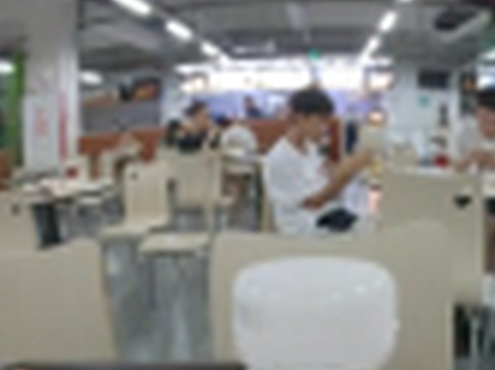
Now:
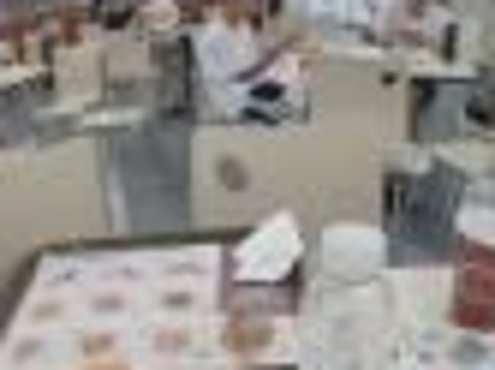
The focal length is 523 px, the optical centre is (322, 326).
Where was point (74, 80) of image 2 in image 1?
[143, 200]
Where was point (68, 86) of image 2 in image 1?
[137, 206]
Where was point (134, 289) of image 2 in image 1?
out of view
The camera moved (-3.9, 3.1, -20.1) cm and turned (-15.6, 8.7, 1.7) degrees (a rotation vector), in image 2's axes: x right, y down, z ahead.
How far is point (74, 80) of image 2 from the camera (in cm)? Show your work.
Match in image 1: (143, 200)
Lens distortion: too large to triangulate
Depth ≈ 304.1 cm
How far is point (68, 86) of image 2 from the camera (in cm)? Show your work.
Match in image 1: (137, 206)
Lens distortion: too large to triangulate
Depth ≈ 305.0 cm
